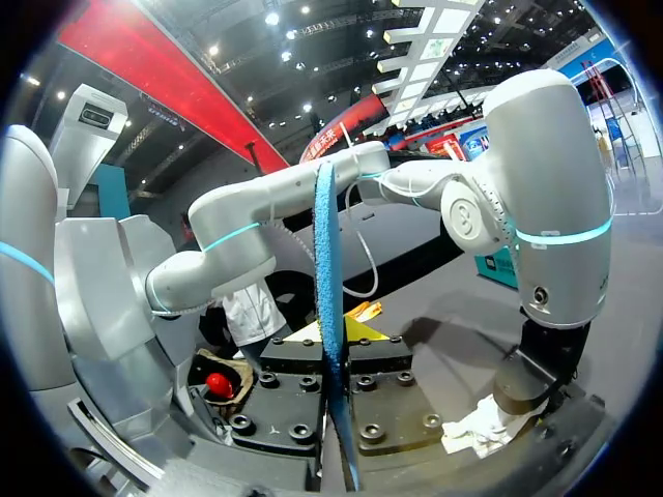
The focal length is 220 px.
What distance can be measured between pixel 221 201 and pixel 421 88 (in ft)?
28.069

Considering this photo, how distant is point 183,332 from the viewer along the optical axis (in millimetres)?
396

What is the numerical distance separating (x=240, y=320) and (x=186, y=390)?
78.0 cm

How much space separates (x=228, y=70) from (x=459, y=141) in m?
7.691

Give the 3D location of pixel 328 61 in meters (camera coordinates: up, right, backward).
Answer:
(5.004, -0.140, -4.709)

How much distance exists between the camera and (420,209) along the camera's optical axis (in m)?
2.594

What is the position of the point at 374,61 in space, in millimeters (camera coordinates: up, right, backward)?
(5475, 1252, -5062)

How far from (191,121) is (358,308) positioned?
615.2cm

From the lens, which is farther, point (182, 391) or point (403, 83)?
point (403, 83)

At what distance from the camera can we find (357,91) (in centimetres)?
613.9

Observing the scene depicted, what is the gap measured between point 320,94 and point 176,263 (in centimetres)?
726.2

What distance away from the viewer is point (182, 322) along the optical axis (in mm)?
407

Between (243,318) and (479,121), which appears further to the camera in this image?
(479,121)

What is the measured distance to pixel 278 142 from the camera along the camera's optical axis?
273.96 inches

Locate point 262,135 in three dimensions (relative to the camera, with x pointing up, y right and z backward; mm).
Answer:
(3353, -2296, -6263)

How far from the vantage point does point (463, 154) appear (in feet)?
21.422

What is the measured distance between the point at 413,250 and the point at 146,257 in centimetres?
268.1

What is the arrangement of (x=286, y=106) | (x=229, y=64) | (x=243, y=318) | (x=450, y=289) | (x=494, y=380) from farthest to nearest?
(x=286, y=106) → (x=229, y=64) → (x=243, y=318) → (x=450, y=289) → (x=494, y=380)

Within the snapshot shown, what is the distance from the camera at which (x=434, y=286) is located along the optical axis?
82.2 centimetres

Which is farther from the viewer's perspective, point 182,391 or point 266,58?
point 266,58

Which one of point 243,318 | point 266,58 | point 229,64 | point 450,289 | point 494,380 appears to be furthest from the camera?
point 266,58

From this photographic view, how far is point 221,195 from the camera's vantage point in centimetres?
34.9

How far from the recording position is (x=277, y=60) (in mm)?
4126
